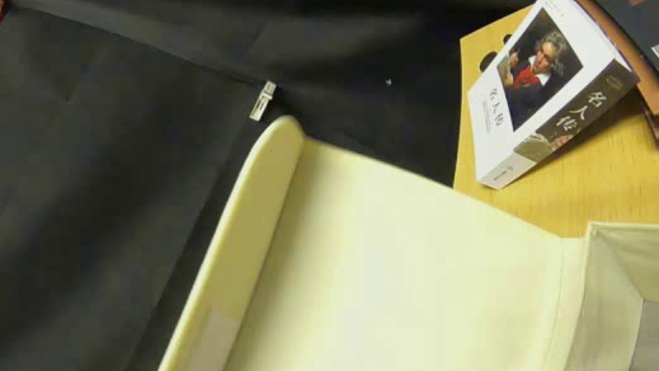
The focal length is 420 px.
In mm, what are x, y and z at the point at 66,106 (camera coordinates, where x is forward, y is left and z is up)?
(785, 555, 234)

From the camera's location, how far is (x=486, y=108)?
583mm

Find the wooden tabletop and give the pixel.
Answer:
[626, 174]

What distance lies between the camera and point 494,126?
0.544 metres

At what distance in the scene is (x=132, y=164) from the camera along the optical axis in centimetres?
81.6

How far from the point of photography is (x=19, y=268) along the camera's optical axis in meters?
0.644

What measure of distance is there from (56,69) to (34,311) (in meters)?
0.645

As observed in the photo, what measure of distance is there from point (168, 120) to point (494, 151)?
68.1 centimetres

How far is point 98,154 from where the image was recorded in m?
0.785

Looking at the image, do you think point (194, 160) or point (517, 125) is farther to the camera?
point (194, 160)

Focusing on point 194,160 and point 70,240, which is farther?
point 194,160

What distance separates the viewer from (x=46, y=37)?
0.804 m

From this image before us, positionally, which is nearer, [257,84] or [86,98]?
[86,98]

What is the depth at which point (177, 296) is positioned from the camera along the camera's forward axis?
2.547 feet

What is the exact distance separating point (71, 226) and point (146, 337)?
0.309 meters

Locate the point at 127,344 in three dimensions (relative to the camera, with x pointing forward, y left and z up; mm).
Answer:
(701, 395, -362)

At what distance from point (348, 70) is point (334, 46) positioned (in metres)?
0.078

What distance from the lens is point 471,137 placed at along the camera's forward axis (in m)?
0.667
